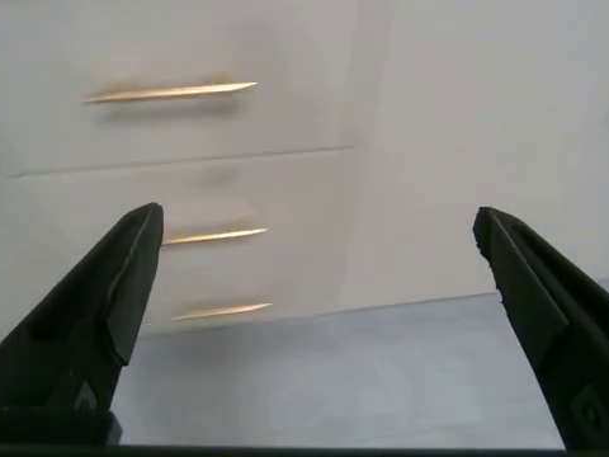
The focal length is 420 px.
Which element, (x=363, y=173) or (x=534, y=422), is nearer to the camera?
(x=363, y=173)

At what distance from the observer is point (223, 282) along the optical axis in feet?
2.365

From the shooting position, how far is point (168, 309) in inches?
29.57

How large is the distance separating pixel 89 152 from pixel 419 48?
1.268 feet

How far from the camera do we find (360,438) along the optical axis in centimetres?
83.3

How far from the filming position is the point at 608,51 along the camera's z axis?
1.635 feet

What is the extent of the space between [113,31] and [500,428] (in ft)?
3.150

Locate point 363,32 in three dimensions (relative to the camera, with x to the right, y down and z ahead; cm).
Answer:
(6.0, -20.2, 42.7)

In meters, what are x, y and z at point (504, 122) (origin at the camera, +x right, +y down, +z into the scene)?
(0.269, -0.143, 0.568)

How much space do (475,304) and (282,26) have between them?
0.854 metres

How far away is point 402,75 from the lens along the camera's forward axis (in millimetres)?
478

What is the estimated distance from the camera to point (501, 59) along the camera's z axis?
1.591 feet

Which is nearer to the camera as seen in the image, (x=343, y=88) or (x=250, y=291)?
(x=343, y=88)

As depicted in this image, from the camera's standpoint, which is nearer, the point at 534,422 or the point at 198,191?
the point at 198,191

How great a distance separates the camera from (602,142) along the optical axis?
63.0 cm

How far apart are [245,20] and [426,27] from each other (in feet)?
0.621

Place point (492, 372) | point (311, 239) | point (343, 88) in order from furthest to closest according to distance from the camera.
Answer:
1. point (492, 372)
2. point (311, 239)
3. point (343, 88)

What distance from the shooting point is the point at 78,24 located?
1.186 feet

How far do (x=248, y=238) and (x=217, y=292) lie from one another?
0.515 ft

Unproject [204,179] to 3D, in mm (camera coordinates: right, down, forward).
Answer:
(-129, -63, 532)

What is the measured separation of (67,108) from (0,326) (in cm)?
50.6

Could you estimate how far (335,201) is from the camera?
2.029 ft

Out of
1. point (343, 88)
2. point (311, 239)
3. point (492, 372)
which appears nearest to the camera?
point (343, 88)
